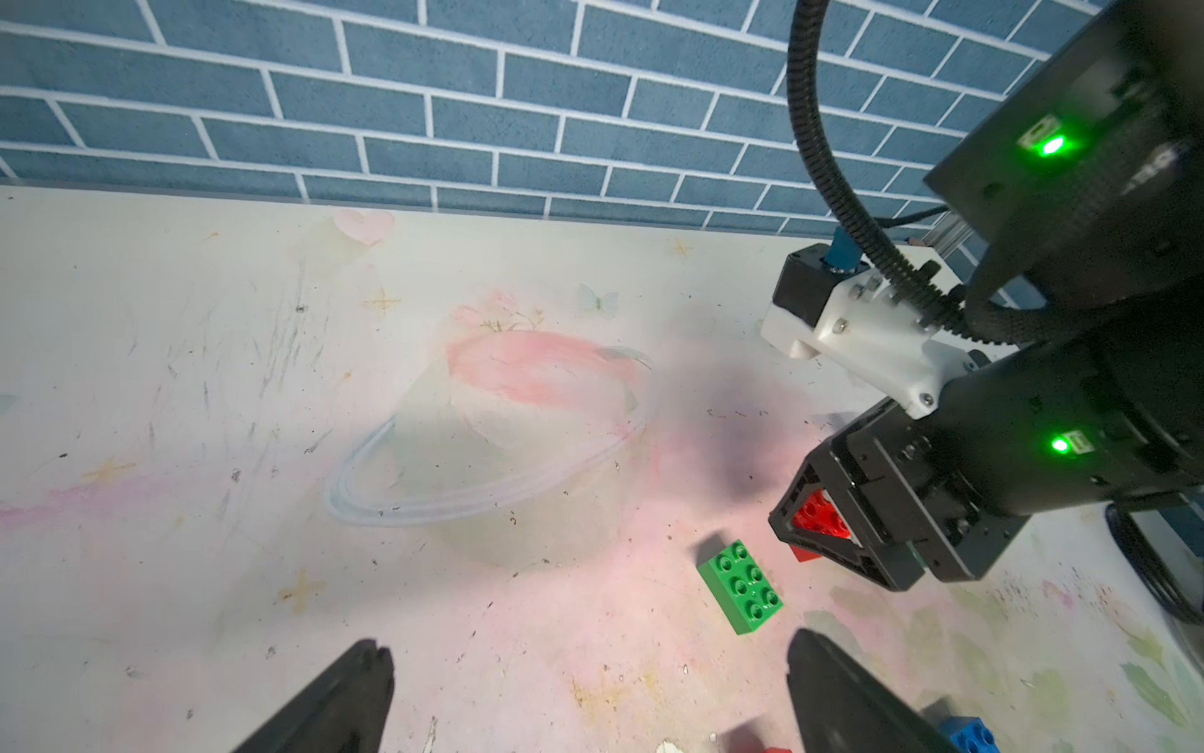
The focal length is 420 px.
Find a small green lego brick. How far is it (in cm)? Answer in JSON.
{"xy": [734, 576], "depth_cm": 28.1}
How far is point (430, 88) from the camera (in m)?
0.36
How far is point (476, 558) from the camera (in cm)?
27.0
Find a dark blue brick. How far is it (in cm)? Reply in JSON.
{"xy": [395, 56], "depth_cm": 33.9}
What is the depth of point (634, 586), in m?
0.28
